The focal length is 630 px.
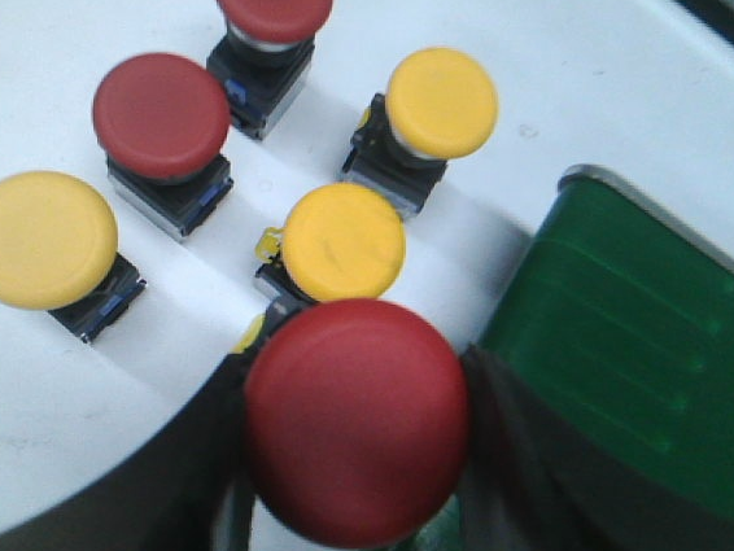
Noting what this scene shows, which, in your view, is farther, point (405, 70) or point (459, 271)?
point (459, 271)

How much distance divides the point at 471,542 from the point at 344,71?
22.4 centimetres

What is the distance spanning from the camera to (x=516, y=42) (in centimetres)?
30.9

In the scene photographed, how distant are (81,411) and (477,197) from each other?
18.5 centimetres

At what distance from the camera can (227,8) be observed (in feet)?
0.644

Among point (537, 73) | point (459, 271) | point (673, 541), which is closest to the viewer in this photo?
point (673, 541)

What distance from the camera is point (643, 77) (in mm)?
323

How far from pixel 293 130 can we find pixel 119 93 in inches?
3.96

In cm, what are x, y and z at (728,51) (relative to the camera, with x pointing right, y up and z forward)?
(19.2, 11.9, 34.0)

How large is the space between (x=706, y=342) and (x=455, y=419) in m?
0.147

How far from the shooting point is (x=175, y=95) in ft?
0.609

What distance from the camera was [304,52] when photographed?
239mm

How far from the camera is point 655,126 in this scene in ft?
1.050

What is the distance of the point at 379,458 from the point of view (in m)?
0.106

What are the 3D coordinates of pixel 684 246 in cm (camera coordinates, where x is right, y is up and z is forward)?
(11.0, 1.0, 22.4)

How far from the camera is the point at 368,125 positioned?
0.240 m

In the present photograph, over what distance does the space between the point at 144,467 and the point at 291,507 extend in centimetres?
3.1

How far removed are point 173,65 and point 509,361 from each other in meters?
0.137

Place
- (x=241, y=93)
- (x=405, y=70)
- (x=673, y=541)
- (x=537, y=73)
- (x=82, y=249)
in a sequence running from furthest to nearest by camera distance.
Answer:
(x=537, y=73) > (x=241, y=93) > (x=405, y=70) > (x=82, y=249) > (x=673, y=541)

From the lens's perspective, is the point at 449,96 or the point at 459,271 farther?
the point at 459,271

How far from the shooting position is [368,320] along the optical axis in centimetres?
11.2

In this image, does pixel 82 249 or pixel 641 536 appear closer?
pixel 641 536

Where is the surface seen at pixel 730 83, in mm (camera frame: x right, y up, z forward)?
(191, 101, 336)
